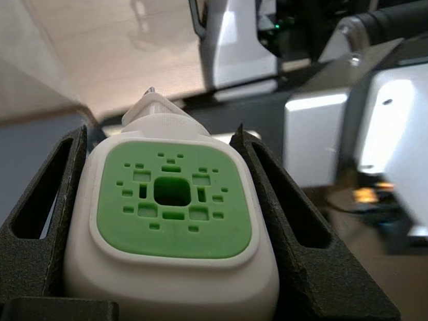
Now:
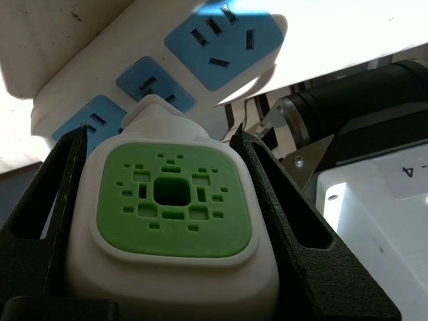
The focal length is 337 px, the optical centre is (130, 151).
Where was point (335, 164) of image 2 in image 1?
[399, 63]
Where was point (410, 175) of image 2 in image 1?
out of view
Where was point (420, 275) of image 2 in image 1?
out of view
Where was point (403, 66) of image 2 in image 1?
out of view
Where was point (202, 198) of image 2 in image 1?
on the gripper
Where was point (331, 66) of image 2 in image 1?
out of view
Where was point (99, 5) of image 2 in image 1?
out of view
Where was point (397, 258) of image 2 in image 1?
out of view
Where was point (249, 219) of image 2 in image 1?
on the gripper
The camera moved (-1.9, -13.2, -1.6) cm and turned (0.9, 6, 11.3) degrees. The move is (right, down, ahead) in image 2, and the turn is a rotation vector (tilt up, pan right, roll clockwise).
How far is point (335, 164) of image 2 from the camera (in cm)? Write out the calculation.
Match in image 1: (399, 63)
Lens distortion: small
Corrected for the turn = (399, 63) rotated by (-0.9, -6, -11.3) degrees = (325, 31)
Shift in y = 31 - 164 = -133 px
Pixels from centre = 31 - 151 = -120 px
Depth = (focal length * move down - pixels from centre * move ahead) / shift = (337 * (-13.2) - (-120) * (-1.6)) / (-133) = (-4448.4 - 192) / (-133) = -4640.4 / (-133) = 34.9 cm
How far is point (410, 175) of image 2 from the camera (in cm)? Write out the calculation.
Match in image 1: out of view, so can't triangulate
Depth: about 31.7 cm
